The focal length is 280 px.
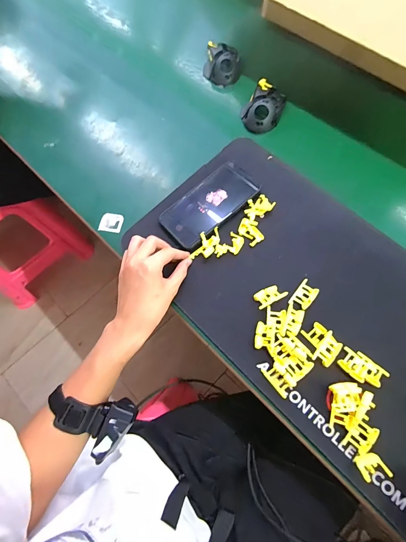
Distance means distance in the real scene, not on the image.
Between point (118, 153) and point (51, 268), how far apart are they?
0.81 meters

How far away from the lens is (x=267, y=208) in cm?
45.8

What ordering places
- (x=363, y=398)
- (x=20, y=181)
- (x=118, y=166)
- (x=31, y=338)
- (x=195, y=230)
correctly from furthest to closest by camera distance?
1. (x=31, y=338)
2. (x=20, y=181)
3. (x=118, y=166)
4. (x=195, y=230)
5. (x=363, y=398)

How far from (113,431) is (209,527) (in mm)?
203

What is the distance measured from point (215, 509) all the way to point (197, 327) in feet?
0.87

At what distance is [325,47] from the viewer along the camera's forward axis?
64.4 cm

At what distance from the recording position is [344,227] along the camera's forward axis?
16.94 inches

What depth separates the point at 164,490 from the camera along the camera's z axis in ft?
1.33

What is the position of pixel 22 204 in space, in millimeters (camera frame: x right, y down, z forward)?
(-574, -212, 904)

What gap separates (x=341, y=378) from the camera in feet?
1.21

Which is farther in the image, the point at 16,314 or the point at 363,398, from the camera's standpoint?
the point at 16,314

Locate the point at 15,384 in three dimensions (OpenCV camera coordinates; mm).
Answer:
(-712, 428, 1079)

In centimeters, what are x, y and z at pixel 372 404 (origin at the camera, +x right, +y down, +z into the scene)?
(20.5, 16.2, 34.4)

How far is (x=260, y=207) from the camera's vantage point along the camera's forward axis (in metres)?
0.46

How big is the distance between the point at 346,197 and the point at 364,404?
0.45m

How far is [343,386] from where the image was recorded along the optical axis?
0.36 metres

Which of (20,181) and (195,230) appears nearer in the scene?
(195,230)

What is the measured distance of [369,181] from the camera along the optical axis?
0.61 m

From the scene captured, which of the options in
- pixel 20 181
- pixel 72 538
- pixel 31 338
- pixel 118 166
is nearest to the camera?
pixel 72 538

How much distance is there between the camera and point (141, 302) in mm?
366

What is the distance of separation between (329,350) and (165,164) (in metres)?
0.41

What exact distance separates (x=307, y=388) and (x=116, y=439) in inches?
9.79
